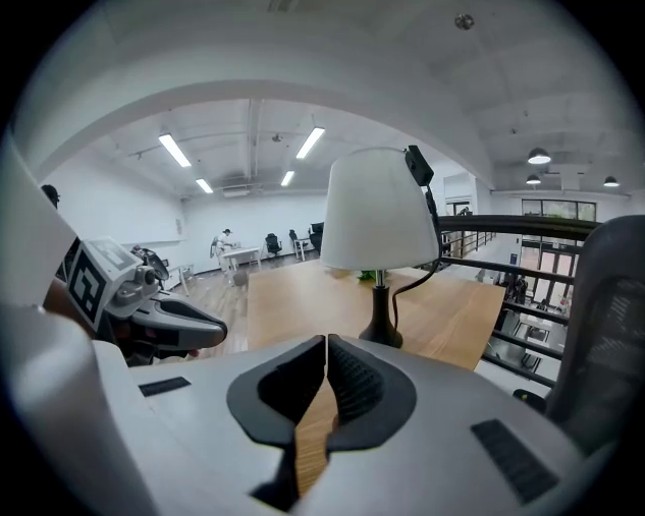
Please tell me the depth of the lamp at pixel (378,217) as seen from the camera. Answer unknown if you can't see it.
0.20 meters.

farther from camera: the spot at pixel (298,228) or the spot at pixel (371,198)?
The spot at pixel (298,228).

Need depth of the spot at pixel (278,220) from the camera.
6.06 meters.

